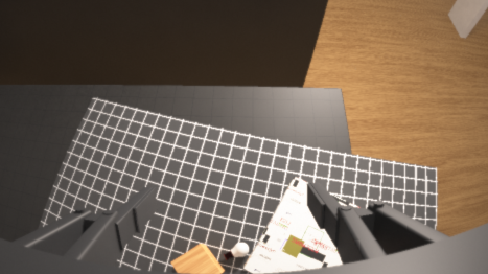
**How far from the tips of my gripper is the bulb? Round it.**
10 in

**In the left-right direction, how far is the block @ column 198, row 261 from the fingers? Round it.**
left 2 in

**Align with the point at column 272, row 232: left or right?**
right

**How far do I shift left or right to line up with the point at column 106, row 91? Round it.**
left 10 in

**How far must I translate sideways so my jaws align with the point at column 302, row 208? Round it.**
right 3 in

**Where is the block @ column 198, row 261 vertically relative to where my hand is pointing, in the wrist camera image? Round it.**
down 6 in

